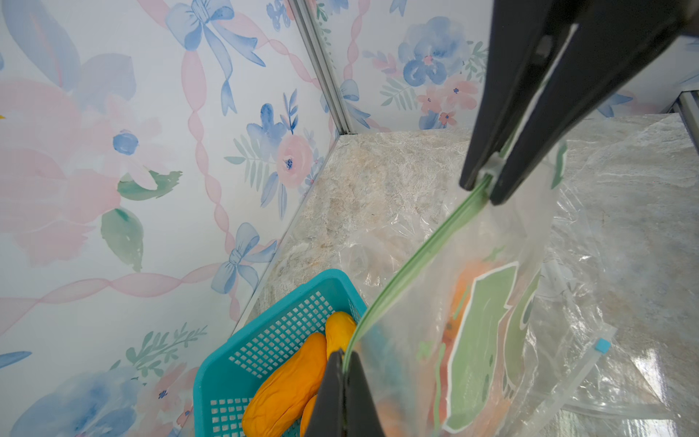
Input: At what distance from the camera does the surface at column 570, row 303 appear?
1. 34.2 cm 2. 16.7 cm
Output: 1
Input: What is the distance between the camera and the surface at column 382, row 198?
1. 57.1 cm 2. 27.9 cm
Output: 1
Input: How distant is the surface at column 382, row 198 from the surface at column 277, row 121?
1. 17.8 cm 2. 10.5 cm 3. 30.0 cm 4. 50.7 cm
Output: 3
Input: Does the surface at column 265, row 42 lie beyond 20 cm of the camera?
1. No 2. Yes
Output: 2
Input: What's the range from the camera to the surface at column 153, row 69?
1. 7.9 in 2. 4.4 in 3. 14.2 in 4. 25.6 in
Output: 3
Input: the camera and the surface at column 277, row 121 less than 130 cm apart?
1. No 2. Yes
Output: 2
